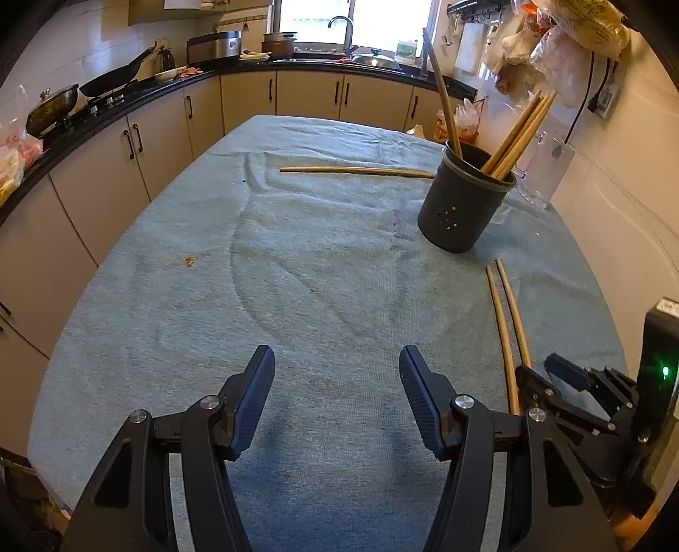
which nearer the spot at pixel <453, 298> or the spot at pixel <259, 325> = the spot at pixel <259, 325>
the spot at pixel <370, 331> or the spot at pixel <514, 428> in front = the spot at pixel <514, 428>
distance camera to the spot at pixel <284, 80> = 1076 millimeters
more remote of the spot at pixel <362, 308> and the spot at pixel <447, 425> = the spot at pixel <362, 308>
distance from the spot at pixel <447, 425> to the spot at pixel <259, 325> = 149 millimeters
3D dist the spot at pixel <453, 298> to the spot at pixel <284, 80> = 1450 millimeters
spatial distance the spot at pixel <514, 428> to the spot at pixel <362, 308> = 152 millimeters
